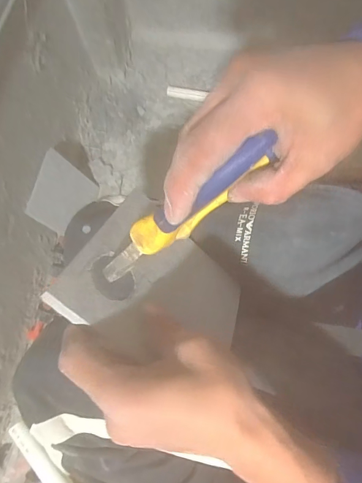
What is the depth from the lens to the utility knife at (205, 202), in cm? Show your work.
Edge pixels: (103, 271), (276, 141)
Actual size across the view ~ 12.9 cm
Size in the image = sqrt((276 - 103)**2 + (271 - 141)**2) = 216 px
Focal length ~ 370 px
Distance from the camera = focal length * actual size / size in the image = 370 * 12.9 / 216 = 22.1 cm
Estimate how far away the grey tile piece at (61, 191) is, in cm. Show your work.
Edge pixels: (44, 155), (97, 199)
Actual size across the view ~ 14.3 cm
Size in the image = sqrt((97 - 44)**2 + (199 - 155)**2) = 69 px
Distance from the camera = focal length * actual size / size in the image = 370 * 14.3 / 69 = 76.7 cm
